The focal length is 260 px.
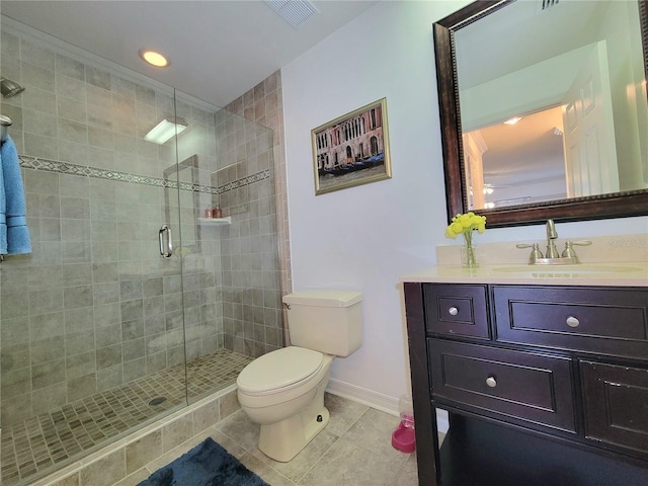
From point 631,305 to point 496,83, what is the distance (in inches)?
42.6

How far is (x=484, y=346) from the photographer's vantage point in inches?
33.2

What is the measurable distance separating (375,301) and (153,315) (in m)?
1.78

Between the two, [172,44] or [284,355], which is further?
[172,44]

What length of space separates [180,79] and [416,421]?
273 centimetres

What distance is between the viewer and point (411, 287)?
3.17 feet

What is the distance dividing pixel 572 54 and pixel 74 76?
9.43 ft

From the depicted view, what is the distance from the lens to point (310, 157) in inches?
75.0

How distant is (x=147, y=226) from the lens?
2148 millimetres

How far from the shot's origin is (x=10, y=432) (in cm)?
145

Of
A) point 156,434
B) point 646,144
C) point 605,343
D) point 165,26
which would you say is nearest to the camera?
point 605,343

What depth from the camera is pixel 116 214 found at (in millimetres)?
2010

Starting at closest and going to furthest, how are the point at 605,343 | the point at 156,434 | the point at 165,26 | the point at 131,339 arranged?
the point at 605,343, the point at 156,434, the point at 165,26, the point at 131,339

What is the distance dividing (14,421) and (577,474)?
2772 mm

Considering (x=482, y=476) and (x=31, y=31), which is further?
(x=31, y=31)

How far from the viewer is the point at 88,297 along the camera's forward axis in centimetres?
185

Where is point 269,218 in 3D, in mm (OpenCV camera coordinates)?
(-445, -204, 2178)

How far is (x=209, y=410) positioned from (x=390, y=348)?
113cm

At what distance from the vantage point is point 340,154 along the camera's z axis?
1726 mm

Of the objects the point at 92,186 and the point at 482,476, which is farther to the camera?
the point at 92,186

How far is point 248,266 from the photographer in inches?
90.8

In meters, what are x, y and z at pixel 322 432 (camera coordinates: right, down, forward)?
(-0.01, 1.02, 1.43)

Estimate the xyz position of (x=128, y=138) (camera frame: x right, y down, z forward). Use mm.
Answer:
(-1541, -824, 2084)
